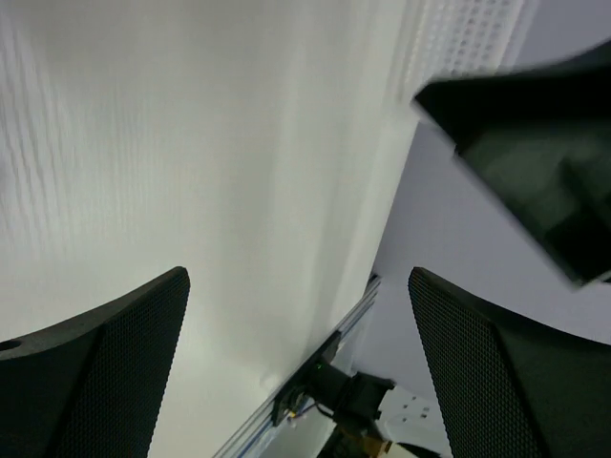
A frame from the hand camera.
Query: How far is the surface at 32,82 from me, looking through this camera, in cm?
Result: 13.8 centimeters
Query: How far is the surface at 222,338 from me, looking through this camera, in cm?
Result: 33.8 centimeters
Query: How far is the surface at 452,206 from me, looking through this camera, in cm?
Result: 73.4 centimeters
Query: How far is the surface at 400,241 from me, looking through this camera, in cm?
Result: 81.6 centimeters
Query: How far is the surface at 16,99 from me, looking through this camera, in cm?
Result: 13.6 centimeters
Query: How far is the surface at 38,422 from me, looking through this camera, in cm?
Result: 6.6 centimeters
